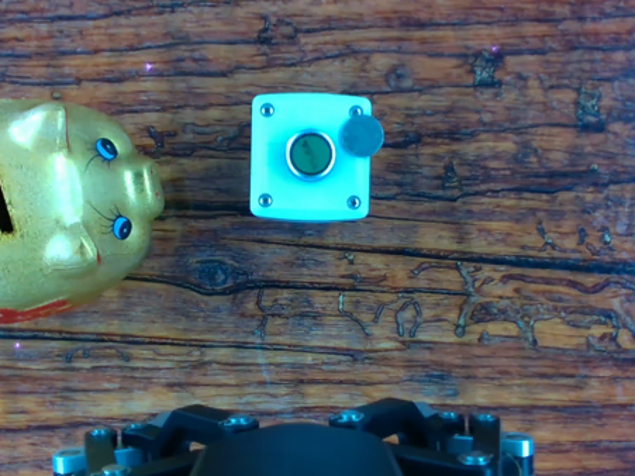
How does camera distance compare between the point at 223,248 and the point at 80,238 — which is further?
the point at 223,248

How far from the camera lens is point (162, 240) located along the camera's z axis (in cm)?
44.3

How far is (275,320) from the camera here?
447mm

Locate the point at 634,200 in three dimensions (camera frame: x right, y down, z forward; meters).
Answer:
(0.223, -0.026, 0.457)

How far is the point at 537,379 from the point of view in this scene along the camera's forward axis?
45.5cm

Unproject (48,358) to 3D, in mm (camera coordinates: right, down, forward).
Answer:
(-188, 84, 440)

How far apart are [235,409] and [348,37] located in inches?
10.72

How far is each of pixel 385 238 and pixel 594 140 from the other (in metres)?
0.162

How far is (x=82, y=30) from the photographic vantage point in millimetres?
440

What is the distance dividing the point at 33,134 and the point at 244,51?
0.555ft

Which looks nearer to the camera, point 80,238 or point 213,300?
point 80,238

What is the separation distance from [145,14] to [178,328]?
22.0cm

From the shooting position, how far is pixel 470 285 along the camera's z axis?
45.3 cm

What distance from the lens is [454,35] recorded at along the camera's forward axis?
0.450 m

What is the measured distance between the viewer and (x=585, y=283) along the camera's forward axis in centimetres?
45.6

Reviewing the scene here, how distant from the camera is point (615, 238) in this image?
457 mm

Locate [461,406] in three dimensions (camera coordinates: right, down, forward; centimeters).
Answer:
(10.1, 11.9, 45.2)

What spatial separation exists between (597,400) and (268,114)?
1.004ft

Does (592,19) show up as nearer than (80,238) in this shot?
No

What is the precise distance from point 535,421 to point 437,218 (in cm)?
16.0

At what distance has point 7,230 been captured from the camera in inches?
12.64
